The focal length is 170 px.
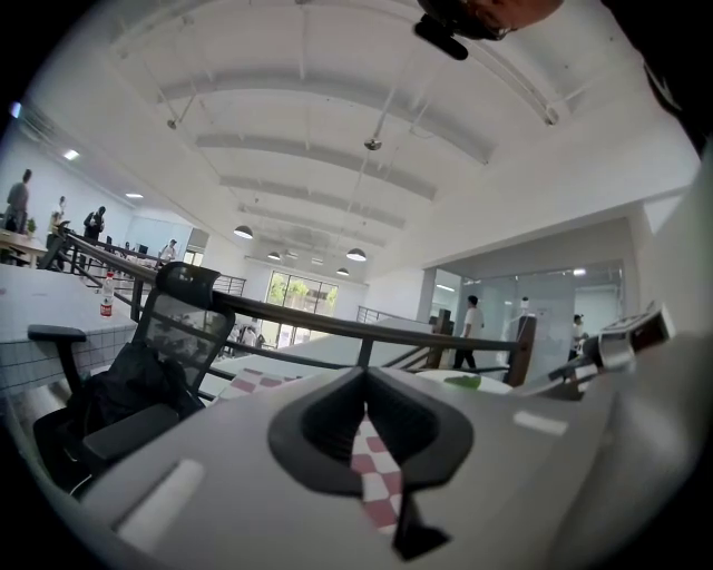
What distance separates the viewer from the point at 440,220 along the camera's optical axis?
2.968 metres

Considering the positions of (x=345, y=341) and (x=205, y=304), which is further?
(x=345, y=341)

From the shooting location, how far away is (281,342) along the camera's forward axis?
5.488 metres

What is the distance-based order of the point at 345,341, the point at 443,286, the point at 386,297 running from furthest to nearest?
the point at 386,297 > the point at 443,286 > the point at 345,341

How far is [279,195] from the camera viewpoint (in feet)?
12.209

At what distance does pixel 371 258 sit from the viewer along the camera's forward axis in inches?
233.60

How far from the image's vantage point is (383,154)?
252.1 cm

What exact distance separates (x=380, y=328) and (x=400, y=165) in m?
3.162

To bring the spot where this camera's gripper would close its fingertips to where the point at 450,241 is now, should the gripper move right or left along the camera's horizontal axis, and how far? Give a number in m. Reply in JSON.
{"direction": "right", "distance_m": 1.535}

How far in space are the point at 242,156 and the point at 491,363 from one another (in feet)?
23.514

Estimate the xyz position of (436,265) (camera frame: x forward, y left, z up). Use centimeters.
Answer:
(322.1, -153.8, 40.2)

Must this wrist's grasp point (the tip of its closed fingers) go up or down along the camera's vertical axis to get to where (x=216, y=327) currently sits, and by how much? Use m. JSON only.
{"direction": "down", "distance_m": 0.108}

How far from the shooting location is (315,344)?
2.020m

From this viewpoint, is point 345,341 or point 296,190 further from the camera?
point 296,190

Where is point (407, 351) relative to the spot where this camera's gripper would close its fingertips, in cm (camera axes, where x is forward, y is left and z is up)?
(233.8, -71.8, -96.8)

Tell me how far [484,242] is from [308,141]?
10.935 feet

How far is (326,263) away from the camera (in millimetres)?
5899

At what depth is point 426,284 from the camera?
369.4 cm

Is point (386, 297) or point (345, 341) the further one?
point (386, 297)

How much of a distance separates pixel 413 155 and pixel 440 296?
3280 mm

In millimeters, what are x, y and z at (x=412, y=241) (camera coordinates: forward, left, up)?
(3961, -1294, 1093)

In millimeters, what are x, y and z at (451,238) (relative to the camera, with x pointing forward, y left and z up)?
(2599, -1555, 793)

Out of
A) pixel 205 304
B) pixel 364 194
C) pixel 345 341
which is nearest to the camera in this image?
pixel 205 304

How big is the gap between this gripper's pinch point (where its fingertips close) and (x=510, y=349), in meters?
1.721

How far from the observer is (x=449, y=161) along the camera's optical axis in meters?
2.277

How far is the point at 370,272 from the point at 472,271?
3.270m

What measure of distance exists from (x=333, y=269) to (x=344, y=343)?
4056 mm
